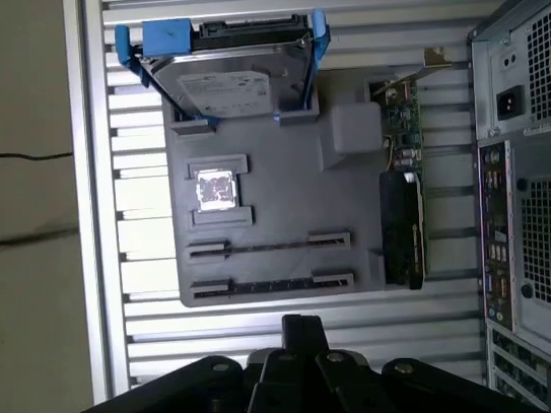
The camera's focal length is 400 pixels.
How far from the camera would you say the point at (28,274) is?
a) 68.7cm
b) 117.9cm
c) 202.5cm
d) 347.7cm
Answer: b
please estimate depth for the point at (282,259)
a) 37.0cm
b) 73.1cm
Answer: a
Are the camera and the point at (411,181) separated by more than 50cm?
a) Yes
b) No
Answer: b
